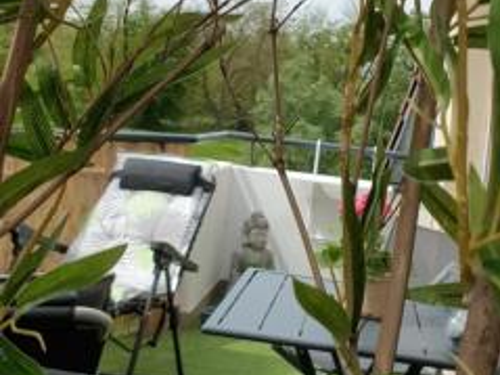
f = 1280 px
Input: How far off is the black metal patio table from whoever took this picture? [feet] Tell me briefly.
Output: 13.7 ft, roughly.
